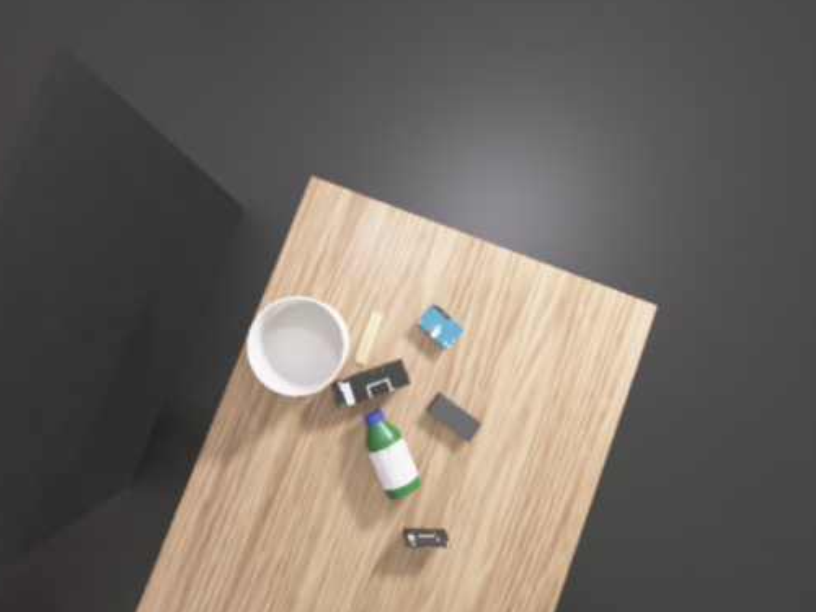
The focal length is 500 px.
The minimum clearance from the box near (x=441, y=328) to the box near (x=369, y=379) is 0.056 meters.
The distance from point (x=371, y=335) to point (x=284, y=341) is 0.134 meters.
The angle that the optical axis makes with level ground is 86 degrees.
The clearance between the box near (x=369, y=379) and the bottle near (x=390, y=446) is 0.024 meters.
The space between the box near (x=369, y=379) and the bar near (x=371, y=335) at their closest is 0.008 meters.
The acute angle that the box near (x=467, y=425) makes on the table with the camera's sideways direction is 36 degrees.
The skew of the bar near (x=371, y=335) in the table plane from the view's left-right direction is 70 degrees.
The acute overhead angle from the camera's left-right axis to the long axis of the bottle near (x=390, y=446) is 66 degrees.
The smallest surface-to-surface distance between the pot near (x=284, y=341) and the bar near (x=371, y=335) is 0.014 meters.
